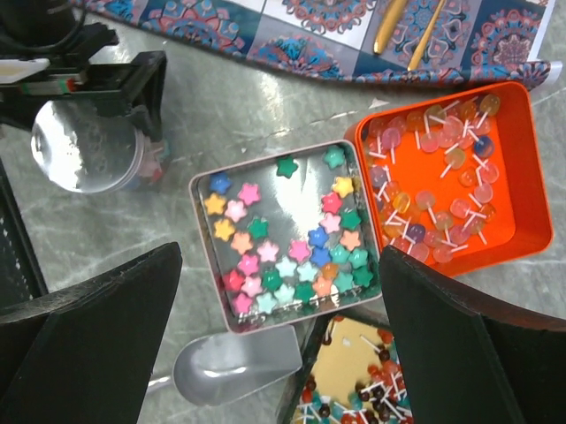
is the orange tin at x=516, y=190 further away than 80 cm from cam no
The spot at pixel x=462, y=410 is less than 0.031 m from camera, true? no
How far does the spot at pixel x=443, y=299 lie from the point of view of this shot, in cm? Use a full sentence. From the viewpoint of this photo, the spot at pixel x=443, y=299 is 8.7 cm away.
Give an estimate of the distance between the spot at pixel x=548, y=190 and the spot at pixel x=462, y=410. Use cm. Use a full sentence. The spot at pixel x=462, y=410 lies at a distance from the spot at pixel x=548, y=190 of about 44.7 cm.
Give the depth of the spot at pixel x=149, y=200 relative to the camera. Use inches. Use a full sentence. The spot at pixel x=149, y=200 is at a depth of 15.2 in.
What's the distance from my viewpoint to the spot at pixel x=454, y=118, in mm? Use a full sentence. The distance between the lens and the spot at pixel x=454, y=118 is 389 mm.
